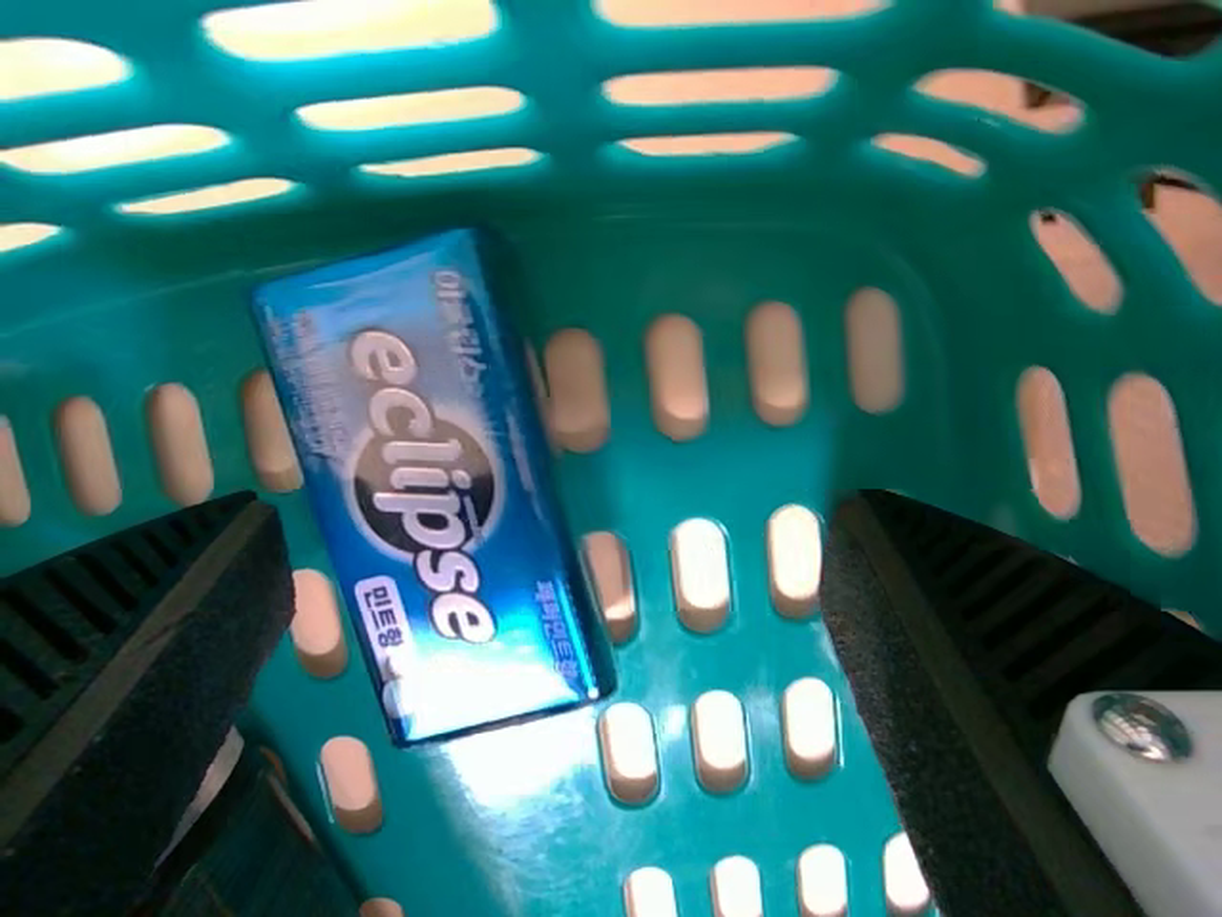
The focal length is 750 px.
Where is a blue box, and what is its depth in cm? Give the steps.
Pixel: (396, 362)
Endpoints: (367, 256), (500, 721)
Span in pixels = √((500 − 367)² + (721 − 256)²) = 484 px
True span ≈ 7.6 cm
Depth = focal length × true span ÷ span in pixels = 750 × 7.6 ÷ 484 = 11.8 cm
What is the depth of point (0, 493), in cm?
13.7
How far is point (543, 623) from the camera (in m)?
0.12
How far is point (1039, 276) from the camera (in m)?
0.11
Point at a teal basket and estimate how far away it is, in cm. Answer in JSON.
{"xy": [842, 258], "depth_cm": 13.2}
